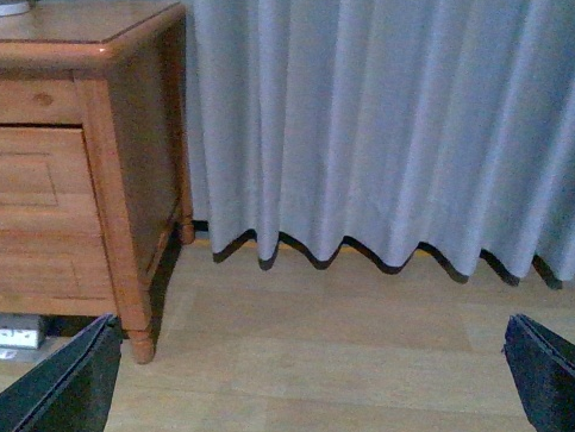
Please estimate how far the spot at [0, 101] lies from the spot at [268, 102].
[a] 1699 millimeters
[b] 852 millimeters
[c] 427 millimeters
c
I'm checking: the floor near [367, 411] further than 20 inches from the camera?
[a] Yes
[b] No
a
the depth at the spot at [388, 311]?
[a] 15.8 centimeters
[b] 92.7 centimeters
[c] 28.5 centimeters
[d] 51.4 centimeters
b
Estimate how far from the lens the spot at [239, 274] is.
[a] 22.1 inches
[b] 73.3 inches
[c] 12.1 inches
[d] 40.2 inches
d
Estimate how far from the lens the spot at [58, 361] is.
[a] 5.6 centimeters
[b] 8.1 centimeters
b
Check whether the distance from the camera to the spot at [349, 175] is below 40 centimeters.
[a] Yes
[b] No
b
